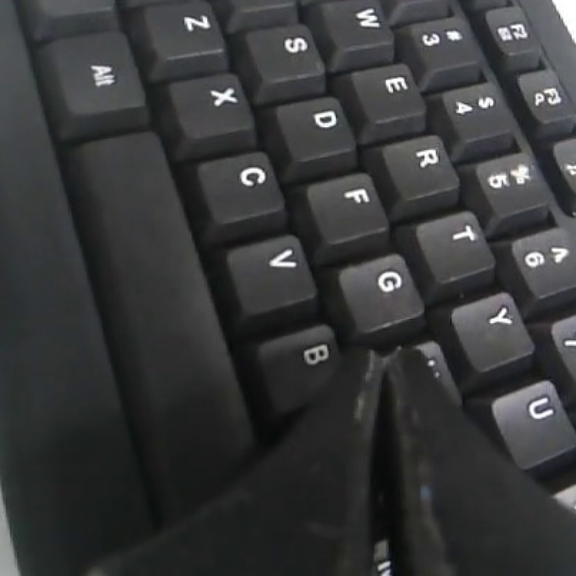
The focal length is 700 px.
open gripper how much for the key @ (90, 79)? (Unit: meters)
around 0.018 m
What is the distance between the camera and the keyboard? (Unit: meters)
around 0.143 m
